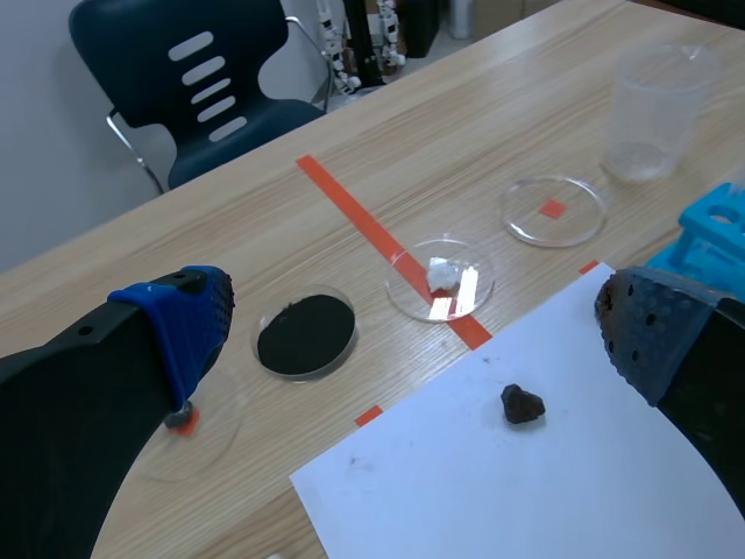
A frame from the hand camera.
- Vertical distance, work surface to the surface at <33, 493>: 10.1 in.
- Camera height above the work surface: 12.3 in.
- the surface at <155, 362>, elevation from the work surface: 9.6 in.
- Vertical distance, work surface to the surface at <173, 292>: 9.8 in.
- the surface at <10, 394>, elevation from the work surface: 10.5 in.
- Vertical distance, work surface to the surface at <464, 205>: 0.0 in.
